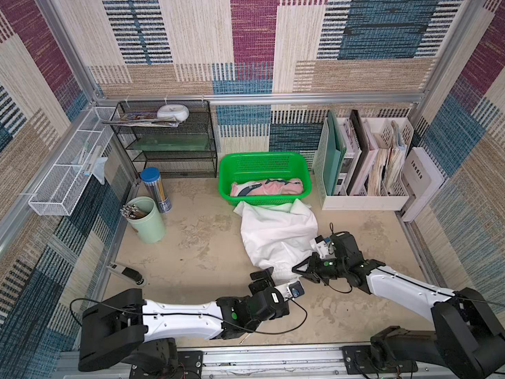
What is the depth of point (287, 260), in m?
0.861
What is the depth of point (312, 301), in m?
0.868
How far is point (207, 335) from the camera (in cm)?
55.1
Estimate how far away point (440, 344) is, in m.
0.454
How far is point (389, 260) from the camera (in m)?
0.955
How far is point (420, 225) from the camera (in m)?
1.035
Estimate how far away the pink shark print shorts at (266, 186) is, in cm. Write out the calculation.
Opposite edges: (230, 188), (302, 185)
True size ~ 29.6 cm
Size in pixels = sqrt((302 - 230)**2 + (188 - 185)**2) = 72 px
Focal length ~ 260 px
Distance = focal length * true size / size in pixels = 260 * 29.6 / 72 = 106.9 cm
